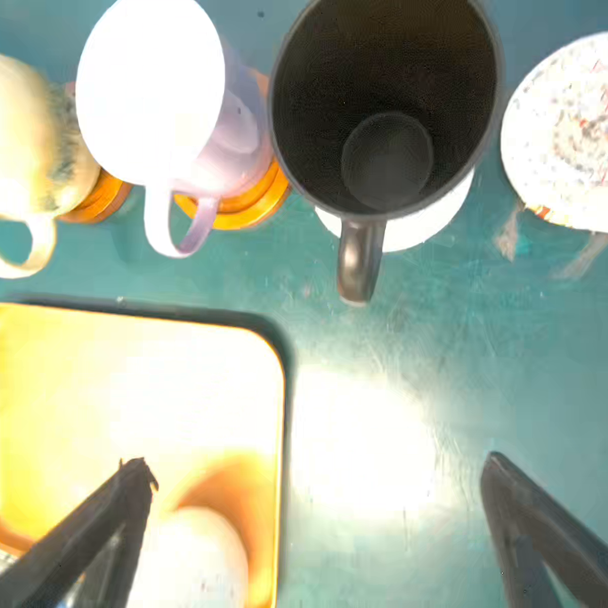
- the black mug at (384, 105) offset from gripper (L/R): 4.9 centimeters right.
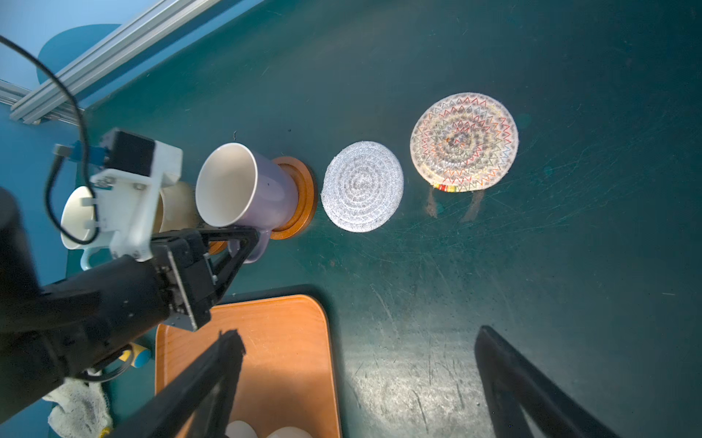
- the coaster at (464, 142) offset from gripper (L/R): 12.4 centimeters right.
